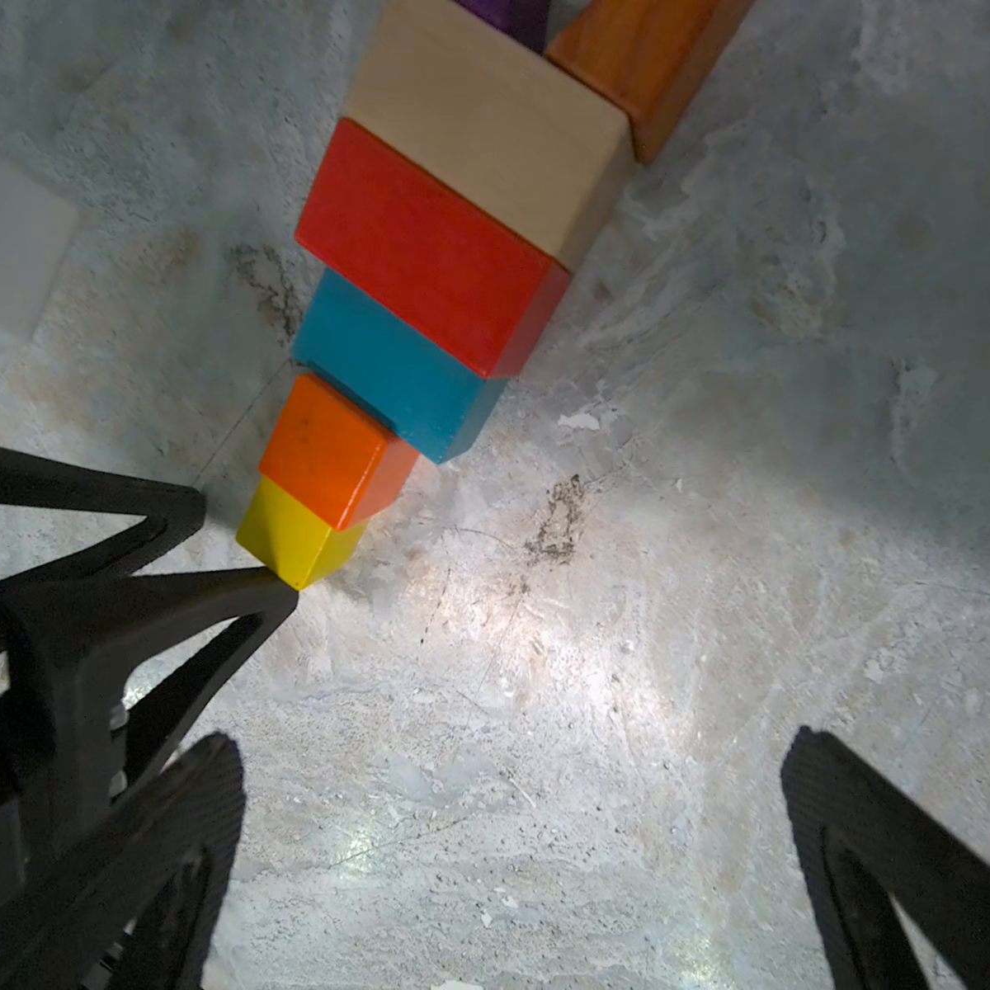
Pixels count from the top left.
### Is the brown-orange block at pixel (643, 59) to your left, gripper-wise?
Nope

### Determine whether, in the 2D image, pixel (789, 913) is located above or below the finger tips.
Pixel (789, 913) appears below the finger tips in the 2D image.

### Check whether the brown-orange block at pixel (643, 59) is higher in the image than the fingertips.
Yep.

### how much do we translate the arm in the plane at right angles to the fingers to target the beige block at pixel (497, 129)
It needs 3 mm left and 99 mm up.

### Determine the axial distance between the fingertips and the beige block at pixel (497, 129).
Something like 77 mm.

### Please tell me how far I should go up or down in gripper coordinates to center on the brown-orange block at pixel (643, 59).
You'd move 111 mm up.

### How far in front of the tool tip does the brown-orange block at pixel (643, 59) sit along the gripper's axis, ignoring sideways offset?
Around 79 mm forward.

